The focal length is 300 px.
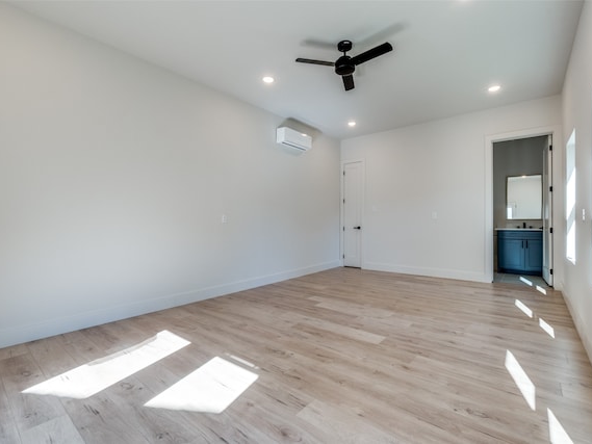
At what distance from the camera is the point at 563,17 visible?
2.59 m

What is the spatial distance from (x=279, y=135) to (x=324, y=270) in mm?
2860

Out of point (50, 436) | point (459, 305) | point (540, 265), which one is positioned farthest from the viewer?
point (540, 265)

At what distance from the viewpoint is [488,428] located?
1.49 m

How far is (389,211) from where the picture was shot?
6.00 metres

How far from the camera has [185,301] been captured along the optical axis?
3853 mm

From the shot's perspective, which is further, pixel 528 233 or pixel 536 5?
pixel 528 233

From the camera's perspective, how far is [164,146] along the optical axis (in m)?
3.68

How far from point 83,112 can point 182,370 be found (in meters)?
2.66

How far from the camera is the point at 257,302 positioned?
13.0ft

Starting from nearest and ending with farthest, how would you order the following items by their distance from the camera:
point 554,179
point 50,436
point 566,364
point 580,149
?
point 50,436
point 566,364
point 580,149
point 554,179

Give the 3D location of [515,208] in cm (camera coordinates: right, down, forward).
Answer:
(455, -28, 602)

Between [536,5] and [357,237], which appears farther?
[357,237]

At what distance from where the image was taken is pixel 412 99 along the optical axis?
14.5 ft

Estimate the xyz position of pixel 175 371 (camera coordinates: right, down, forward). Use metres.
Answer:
(-0.86, 1.07, 2.15)

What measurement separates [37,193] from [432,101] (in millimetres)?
4979

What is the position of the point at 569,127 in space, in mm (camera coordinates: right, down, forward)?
(3244, -1121, 3428)

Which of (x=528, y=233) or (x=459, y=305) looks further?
(x=528, y=233)

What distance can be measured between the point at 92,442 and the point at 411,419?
63.7 inches

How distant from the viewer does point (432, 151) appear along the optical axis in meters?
5.44

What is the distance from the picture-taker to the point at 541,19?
8.61 feet

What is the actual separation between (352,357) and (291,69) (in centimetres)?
319

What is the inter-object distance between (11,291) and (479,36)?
16.1 feet
